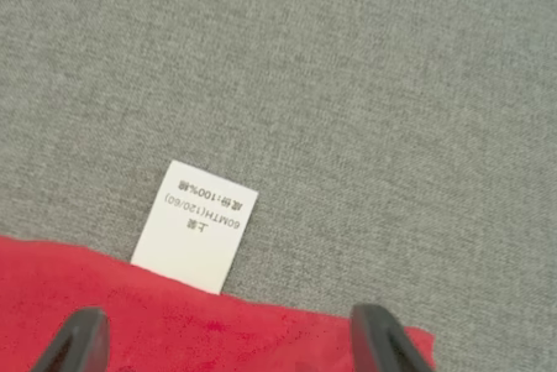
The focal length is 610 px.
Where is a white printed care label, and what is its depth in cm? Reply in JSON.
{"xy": [192, 231], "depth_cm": 16.4}
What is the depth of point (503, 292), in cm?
18.3
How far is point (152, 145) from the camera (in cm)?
18.0
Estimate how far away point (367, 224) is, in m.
0.18
